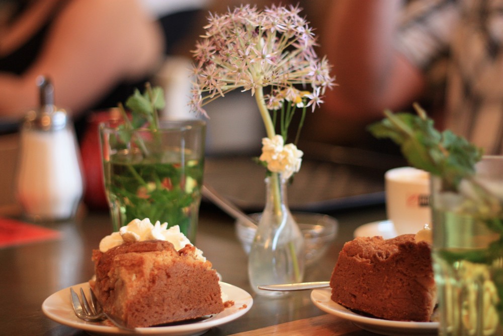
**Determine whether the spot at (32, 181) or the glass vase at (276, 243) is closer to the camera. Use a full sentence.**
Of the spot at (32, 181) and the glass vase at (276, 243), the shallower in depth is the glass vase at (276, 243).

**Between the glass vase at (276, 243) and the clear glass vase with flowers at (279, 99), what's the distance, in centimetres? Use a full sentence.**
Going straight from the glass vase at (276, 243) to the clear glass vase with flowers at (279, 99) covers 13.1 centimetres.

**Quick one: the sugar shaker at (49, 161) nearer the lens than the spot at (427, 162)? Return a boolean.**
false

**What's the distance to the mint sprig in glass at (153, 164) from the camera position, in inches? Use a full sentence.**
The mint sprig in glass at (153, 164) lies at roughly 32.7 inches from the camera.

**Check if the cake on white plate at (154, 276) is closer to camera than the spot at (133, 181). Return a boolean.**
true

